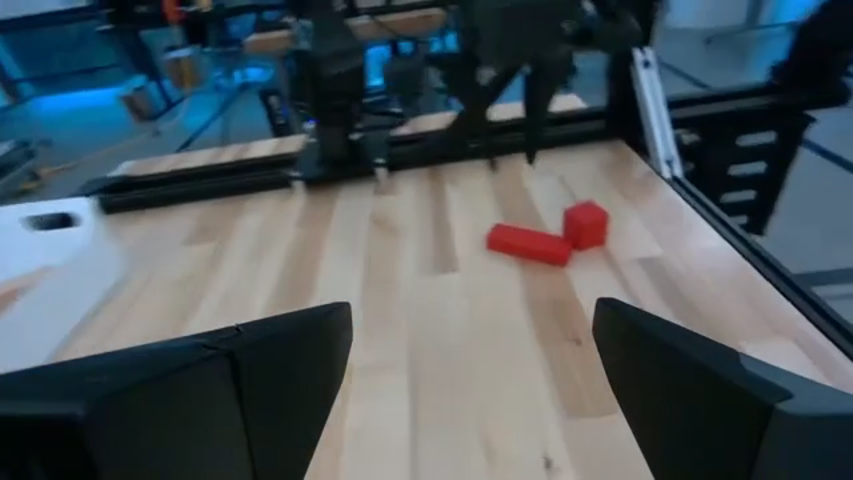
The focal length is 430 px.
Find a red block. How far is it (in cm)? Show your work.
Pixel: (520, 242)
Opposite edges: (489, 235), (569, 253)
Apparent size = sqrt((569 - 489)^2 + (253 - 235)^2) = 82 px
Physical size: about 7.3 cm
Depth = focal length * physical size / apparent size = 430 * 7.3 / 82 = 38.3 cm
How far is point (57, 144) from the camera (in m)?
3.297
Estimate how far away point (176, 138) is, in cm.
310.8
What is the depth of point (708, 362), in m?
0.070
